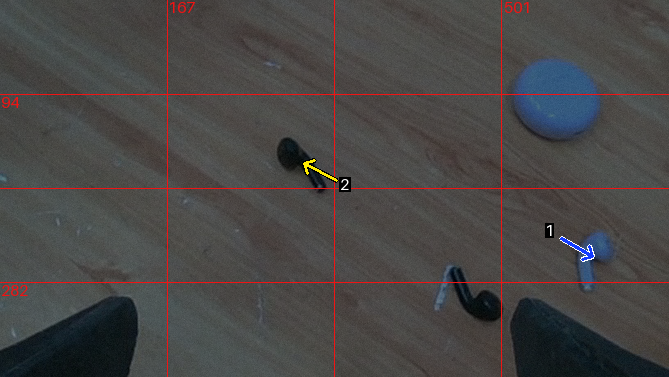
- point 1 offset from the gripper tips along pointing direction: 12.2 cm
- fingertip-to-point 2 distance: 18.8 cm
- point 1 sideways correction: right by 13.2 cm
